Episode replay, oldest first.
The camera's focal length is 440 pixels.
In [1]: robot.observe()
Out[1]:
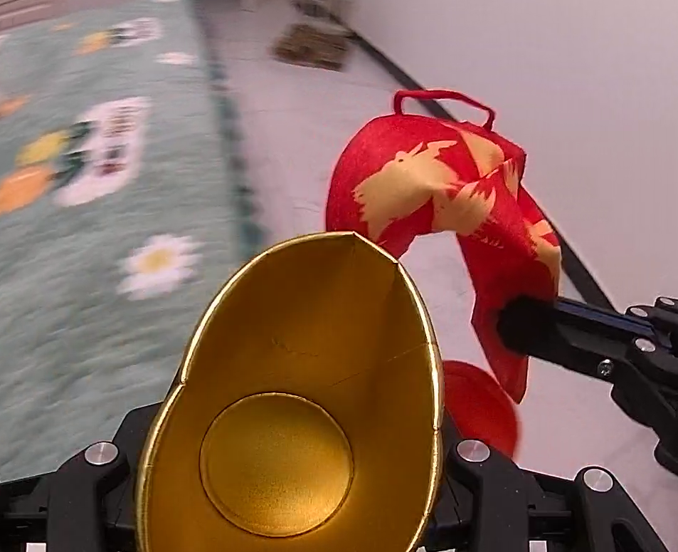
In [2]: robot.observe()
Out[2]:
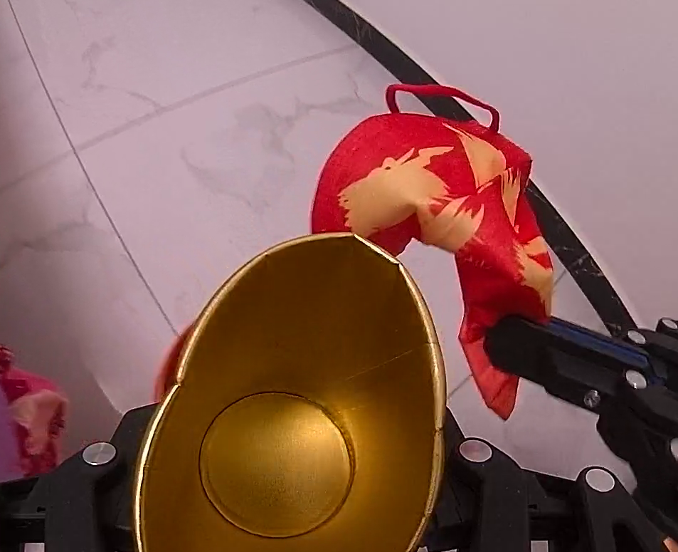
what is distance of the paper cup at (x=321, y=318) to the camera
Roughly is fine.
Around 0.09 m.
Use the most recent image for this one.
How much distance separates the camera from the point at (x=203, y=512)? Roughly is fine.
0.08 m.
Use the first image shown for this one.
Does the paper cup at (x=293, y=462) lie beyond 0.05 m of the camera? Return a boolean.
true
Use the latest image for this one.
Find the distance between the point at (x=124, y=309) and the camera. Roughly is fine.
Roughly 0.64 m from the viewpoint.
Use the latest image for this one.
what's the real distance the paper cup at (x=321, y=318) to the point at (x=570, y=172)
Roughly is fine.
~0.95 m
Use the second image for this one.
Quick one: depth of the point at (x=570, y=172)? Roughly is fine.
Estimated at 0.85 m.
